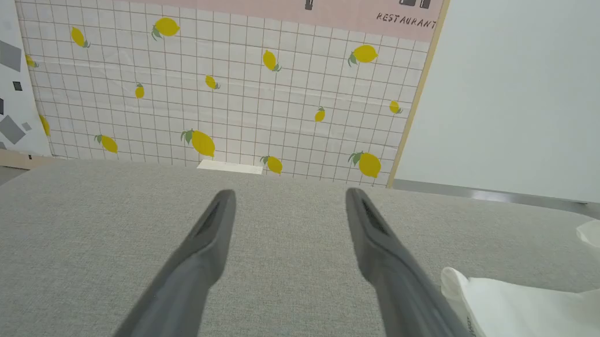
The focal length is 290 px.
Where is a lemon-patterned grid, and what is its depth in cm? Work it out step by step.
Location: (213, 92)
Edges: (30, 73), (409, 108)
Apparent span = √((409 - 30)² + (108 - 73)²) = 381 px
Real span ≈ 125.3 cm
Distance = focal length × real span / apparent span = 290 × 125.3 / 381 = 95.4 cm
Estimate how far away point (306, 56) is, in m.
0.860
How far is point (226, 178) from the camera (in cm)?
47.5
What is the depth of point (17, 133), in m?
1.022
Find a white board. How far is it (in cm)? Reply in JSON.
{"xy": [532, 123], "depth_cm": 109.2}
